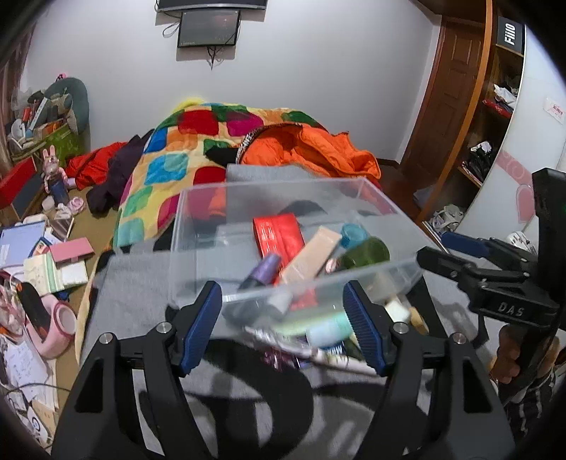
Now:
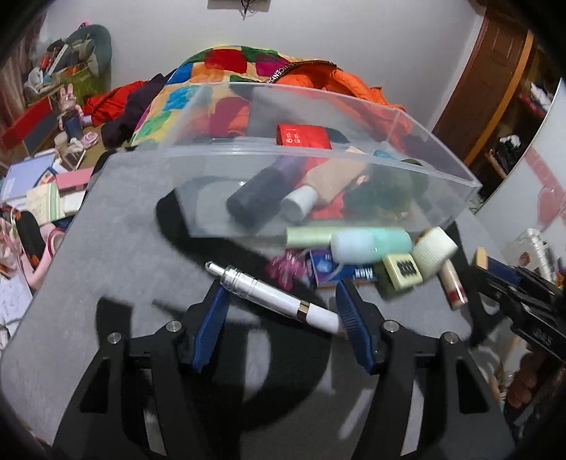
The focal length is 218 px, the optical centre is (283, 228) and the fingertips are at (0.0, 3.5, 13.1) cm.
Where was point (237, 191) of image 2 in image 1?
[229, 305]
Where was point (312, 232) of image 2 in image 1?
[291, 327]
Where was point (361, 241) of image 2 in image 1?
[329, 330]
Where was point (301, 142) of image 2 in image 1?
[276, 238]
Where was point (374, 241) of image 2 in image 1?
[340, 327]
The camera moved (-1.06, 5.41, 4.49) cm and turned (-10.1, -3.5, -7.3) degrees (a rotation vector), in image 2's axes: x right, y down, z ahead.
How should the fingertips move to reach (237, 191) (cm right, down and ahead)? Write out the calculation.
Match in image 1: (229, 305)
Lens distortion: too large to triangulate
Estimated depth ≈ 12.2 cm
Right of the camera = (x - centre x) × depth / focal length = (237 - 283) × 12.2 / 218 = -2.6 cm
Down from the camera = (y - centre y) × depth / focal length = (191 - 228) × 12.2 / 218 = -2.1 cm
From the fingertips = (right, down, depth) - fingertips = (-2.6, -2.1, 12.2) - (0.0, 3.5, 13.1) = (-2.6, -5.6, -0.9) cm
Between the fingers? no
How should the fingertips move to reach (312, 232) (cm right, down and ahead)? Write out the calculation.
Match in image 1: (291, 327)
Lens distortion: too large to triangulate
Estimated depth ≈ 14.8 cm
Right of the camera = (x - centre x) × depth / focal length = (312 - 283) × 14.8 / 218 = 2.0 cm
Down from the camera = (y - centre y) × depth / focal length = (232 - 228) × 14.8 / 218 = 0.3 cm
From the fingertips = (right, down, depth) - fingertips = (2.0, 0.3, 14.8) - (0.0, 3.5, 13.1) = (2.0, -3.2, 1.7) cm
Between the fingers? no
